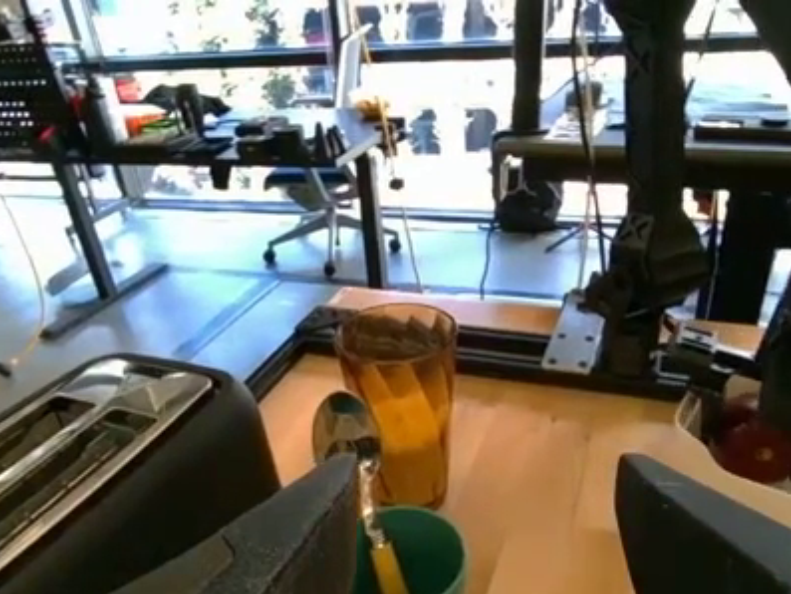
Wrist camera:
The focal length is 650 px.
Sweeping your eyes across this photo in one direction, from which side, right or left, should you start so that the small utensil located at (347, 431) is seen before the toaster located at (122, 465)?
right
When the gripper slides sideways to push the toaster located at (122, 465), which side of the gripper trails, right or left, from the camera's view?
right
